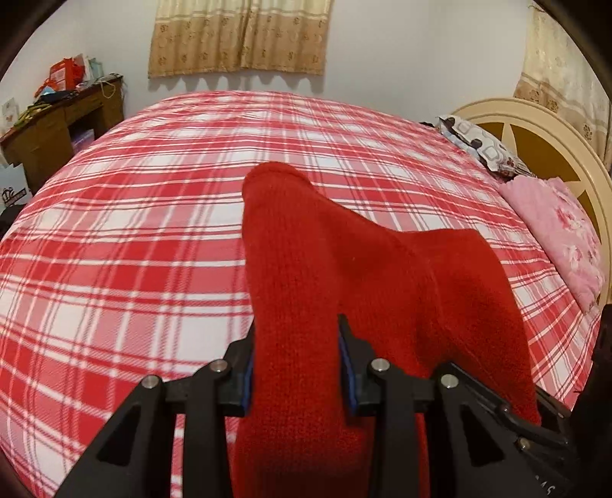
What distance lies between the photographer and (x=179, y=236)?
0.243 meters

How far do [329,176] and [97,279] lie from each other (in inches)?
14.93

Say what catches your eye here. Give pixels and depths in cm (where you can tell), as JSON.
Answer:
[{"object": "wooden desk", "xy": [57, 126]}, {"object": "cream headboard", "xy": [536, 126]}, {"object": "red knitted garment", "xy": [344, 276]}, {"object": "red-and-white plaid bed", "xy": [134, 229], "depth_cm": 24.2}]

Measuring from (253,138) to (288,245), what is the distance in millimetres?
446

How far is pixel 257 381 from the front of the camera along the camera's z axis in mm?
76

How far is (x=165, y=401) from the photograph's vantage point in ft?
0.198

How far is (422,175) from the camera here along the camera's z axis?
1.593 ft

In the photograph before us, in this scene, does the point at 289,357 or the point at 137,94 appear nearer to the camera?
the point at 289,357

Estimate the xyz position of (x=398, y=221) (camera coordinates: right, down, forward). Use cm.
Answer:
(15.3, -6.0, 33.4)

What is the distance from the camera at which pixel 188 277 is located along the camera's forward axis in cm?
21.0

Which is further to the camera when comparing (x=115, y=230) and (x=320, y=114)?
(x=320, y=114)

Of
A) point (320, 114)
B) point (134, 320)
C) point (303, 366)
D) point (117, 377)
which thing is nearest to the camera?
point (303, 366)

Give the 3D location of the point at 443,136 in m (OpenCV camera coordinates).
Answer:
(0.802, -0.693, 0.985)

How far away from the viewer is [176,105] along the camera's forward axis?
683mm

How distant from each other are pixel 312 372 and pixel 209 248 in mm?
196

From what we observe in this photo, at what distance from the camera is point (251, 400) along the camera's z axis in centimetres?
7.0

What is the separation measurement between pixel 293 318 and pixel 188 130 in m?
0.596

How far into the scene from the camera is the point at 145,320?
17.2cm
